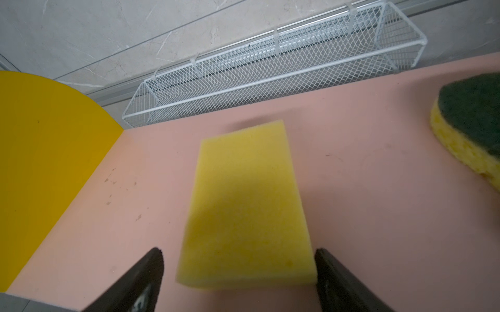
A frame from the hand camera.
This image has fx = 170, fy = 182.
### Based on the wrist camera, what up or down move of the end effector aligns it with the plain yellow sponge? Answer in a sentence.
Seen from the wrist camera, the plain yellow sponge sits off the gripper axis vertically, at 2.1cm up.

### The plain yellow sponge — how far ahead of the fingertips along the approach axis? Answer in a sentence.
The forward distance from the fingertips along the approach axis to the plain yellow sponge is 1.3cm.

